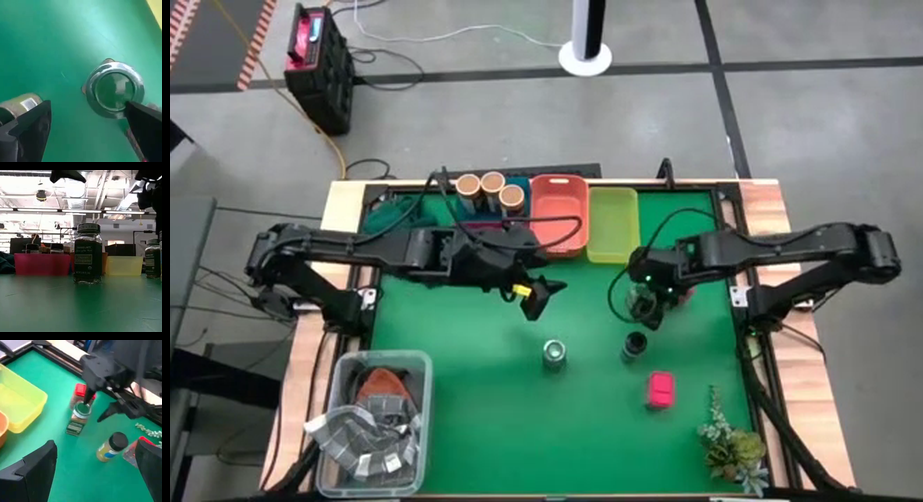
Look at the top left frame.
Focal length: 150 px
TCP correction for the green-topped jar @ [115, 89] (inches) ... 0.7 to the right and 0.5 up
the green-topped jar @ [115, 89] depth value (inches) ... 4.3
